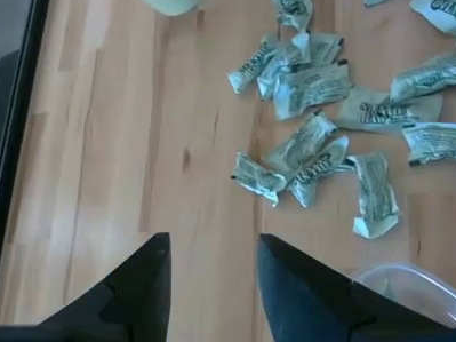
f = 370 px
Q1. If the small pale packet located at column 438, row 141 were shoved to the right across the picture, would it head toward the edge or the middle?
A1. the edge

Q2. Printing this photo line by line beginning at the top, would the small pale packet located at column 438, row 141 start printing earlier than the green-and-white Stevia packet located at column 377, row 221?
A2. yes

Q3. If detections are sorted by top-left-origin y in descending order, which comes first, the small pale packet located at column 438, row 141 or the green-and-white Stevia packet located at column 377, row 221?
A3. the green-and-white Stevia packet

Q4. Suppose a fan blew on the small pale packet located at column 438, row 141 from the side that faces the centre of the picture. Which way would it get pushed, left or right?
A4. right

